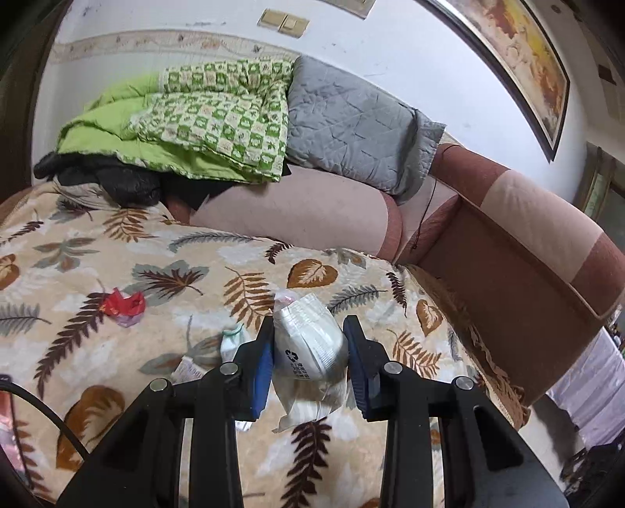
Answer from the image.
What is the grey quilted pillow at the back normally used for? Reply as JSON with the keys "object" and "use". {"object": "grey quilted pillow", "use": "resting the head or back on"}
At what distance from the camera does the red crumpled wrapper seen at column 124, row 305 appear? 269 millimeters
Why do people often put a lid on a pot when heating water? A lid traps heat and steam, so the water boils faster.
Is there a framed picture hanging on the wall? Yes, at the upper right.
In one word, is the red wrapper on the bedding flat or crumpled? Crumpled
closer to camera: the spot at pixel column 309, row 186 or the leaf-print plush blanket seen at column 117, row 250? the leaf-print plush blanket seen at column 117, row 250
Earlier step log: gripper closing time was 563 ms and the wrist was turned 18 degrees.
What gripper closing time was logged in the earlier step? 563 ms
